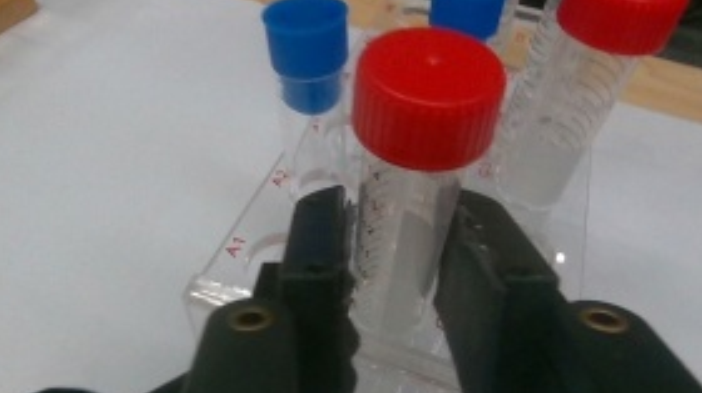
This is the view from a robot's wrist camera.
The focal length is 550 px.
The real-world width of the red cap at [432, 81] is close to 16mm.
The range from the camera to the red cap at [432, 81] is 59mm.
